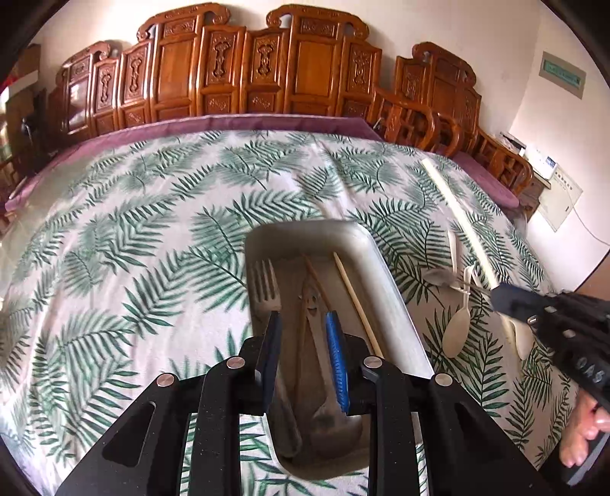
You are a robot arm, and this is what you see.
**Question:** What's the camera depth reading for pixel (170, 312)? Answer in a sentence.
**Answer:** The camera is 0.197 meters from pixel (170, 312).

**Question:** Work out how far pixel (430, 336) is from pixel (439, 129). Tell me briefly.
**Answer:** Looks like 0.728 meters.

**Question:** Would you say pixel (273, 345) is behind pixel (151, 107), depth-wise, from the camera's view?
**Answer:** no

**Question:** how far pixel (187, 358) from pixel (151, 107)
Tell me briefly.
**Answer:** Close to 1.291 meters.

